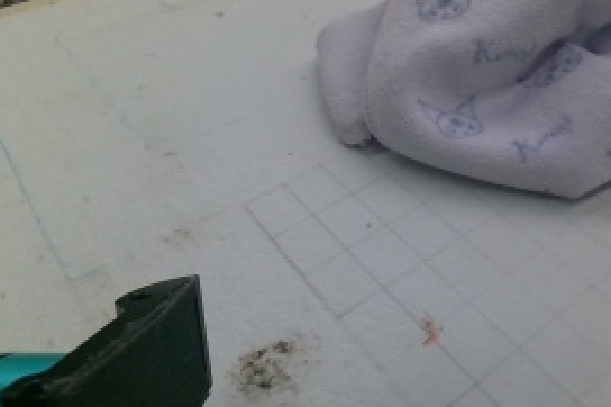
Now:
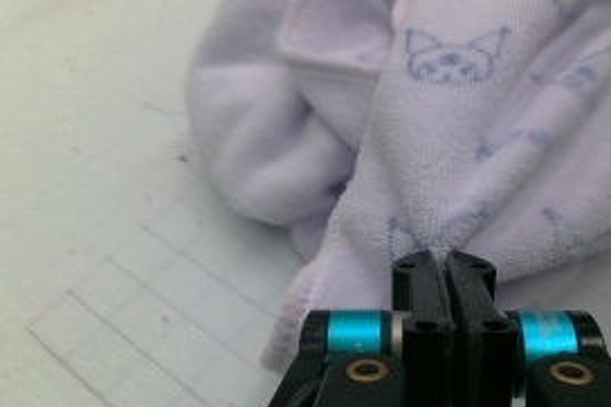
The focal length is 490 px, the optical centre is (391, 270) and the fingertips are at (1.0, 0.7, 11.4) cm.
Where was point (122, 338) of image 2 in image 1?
[327, 232]
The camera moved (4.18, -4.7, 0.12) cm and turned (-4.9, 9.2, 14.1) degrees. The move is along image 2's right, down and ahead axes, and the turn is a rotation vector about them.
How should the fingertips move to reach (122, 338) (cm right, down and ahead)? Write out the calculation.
In image 1: (327, 232)
Lens distortion: small
With the camera's turn undone = (327, 232) rotated by (4.9, -9.2, -14.1) degrees = (231, 215)
Shift in y = 215 - 338 = -123 px
Pixels from centre = 215 - 270 = -55 px
Depth = (focal length × move down - pixels from centre × move ahead) / shift = (490 × (-4.7) - (-55) × 0.12) / (-123) = (-2303 - (-6.6)) / (-123) = -2296.4 / (-123) = 18.7 cm
Right of the camera = (x - centre x) × depth / focal length = (122 - 391) × 18.7 / 490 = -10.3 cm
Down from the camera = (y - centre y) × depth / focal length = (338 - 270) × 18.7 / 490 = 2.6 cm
From the fingertips = (right, down, depth) - fingertips = (-10.3, 2.6, 18.7) - (1.0, 0.7, 11.4) = (-11.3, 1.9, 7.3) cm
Would closing now pinch that exact spot? no
